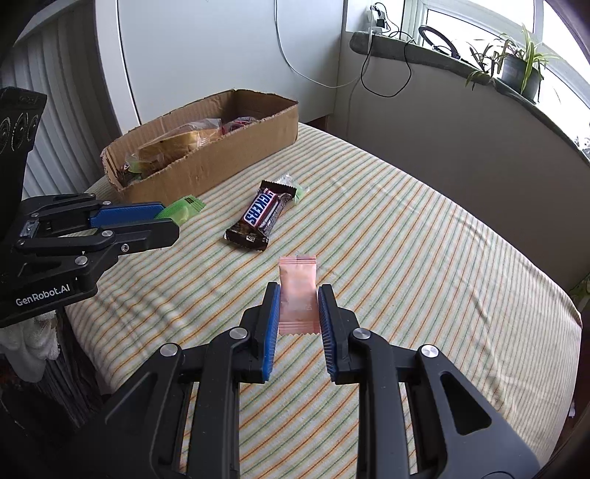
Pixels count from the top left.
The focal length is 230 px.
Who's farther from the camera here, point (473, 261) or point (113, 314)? Point (473, 261).
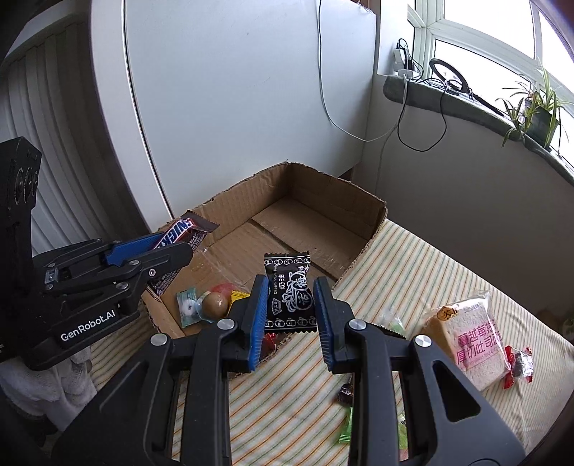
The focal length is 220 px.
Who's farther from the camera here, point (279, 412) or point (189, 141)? Point (189, 141).
